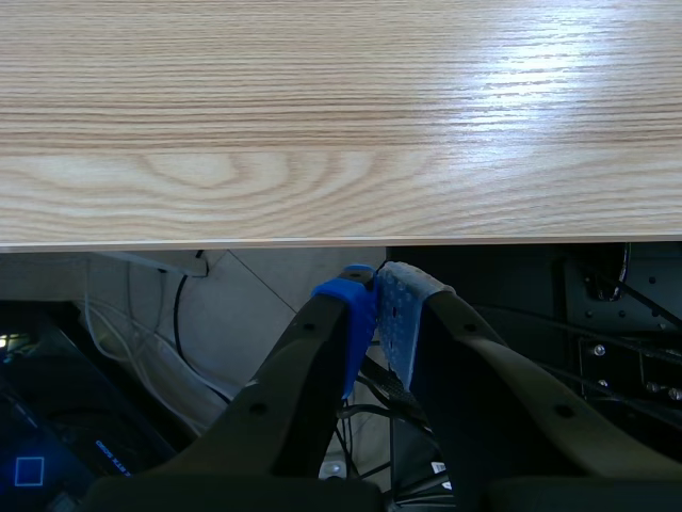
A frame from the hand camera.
How far back from the lens is pixel x=553, y=321 in cm? Answer: 38.4
Which one's nearer, the worktop at x=341, y=128 or pixel x=175, y=265? Answer: worktop at x=341, y=128
Please verify whether the lens is less than 30 centimeters from pixel x=79, y=432. Write 1 for yes and 0 for no. Answer: 0
